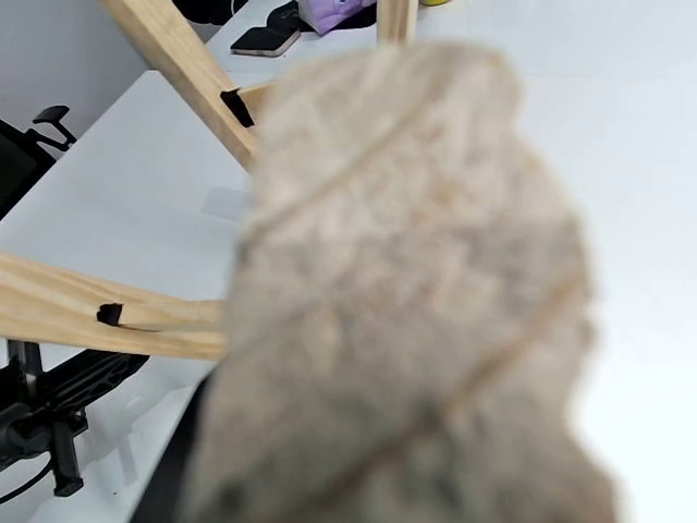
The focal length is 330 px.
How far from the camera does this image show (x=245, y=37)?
572 millimetres

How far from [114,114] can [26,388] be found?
55.1cm

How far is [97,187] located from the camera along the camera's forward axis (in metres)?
0.489

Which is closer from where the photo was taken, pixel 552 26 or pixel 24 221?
pixel 552 26

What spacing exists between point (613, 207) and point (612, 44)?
20.9 centimetres

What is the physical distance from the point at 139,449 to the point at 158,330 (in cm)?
23.7

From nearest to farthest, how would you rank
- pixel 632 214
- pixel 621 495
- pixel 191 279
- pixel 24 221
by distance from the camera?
pixel 621 495 < pixel 632 214 < pixel 191 279 < pixel 24 221

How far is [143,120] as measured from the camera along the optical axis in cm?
54.1

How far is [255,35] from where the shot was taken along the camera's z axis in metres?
0.565

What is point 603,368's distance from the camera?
213mm

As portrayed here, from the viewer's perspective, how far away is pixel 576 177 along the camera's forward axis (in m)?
0.278

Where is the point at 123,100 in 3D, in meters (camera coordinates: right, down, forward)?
(-0.417, -0.322, 0.599)

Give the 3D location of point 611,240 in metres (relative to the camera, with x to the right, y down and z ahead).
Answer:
(0.193, -0.029, 0.248)

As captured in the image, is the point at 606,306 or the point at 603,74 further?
the point at 603,74

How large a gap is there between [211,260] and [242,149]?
0.244 m

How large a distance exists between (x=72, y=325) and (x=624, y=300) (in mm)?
301

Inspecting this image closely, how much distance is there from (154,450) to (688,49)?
610 mm

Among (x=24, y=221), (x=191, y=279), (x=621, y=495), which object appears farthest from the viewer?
(x=24, y=221)

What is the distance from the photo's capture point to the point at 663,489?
179 mm

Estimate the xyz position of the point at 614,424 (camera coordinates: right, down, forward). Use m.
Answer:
(0.158, 0.088, 0.199)

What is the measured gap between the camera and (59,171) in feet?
1.793

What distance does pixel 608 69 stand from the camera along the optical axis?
32.0 centimetres

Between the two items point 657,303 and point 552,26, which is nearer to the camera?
point 657,303
